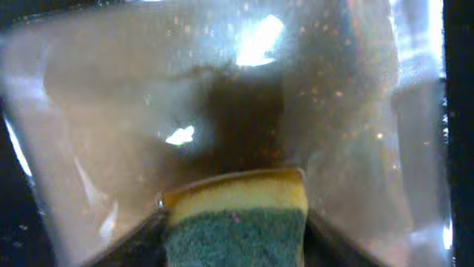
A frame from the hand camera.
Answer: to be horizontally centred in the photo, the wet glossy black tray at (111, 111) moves right.
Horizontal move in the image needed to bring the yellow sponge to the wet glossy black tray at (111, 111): left.
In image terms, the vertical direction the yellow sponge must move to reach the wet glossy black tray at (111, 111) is up.
